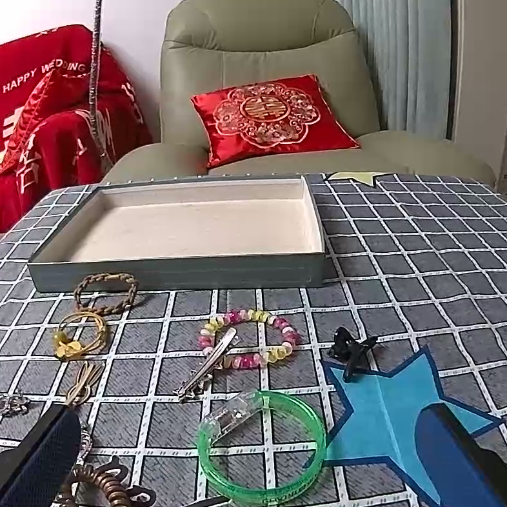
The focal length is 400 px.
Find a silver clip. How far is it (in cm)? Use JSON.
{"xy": [197, 380], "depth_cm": 26.5}
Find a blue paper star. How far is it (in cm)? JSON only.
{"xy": [384, 406], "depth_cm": 24.4}
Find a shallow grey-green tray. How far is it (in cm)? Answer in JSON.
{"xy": [193, 231], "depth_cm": 45.6}
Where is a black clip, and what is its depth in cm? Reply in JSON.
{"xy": [347, 351], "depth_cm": 27.4}
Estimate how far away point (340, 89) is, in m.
1.251
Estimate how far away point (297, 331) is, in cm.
31.1
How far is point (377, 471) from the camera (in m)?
0.206
